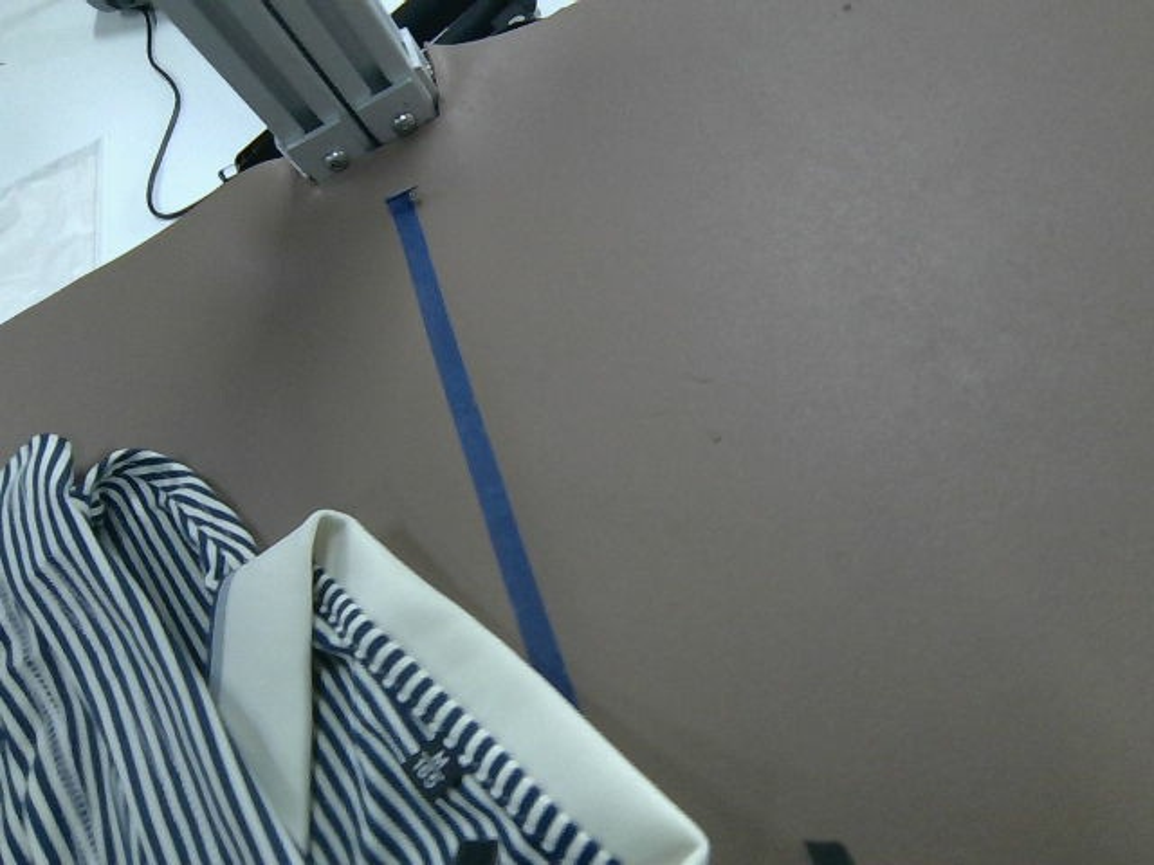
Q1. Planning a pinch grasp on the small dark label located at (435,770): how wide is it? Report lengths in mm.
A1. 14 mm.

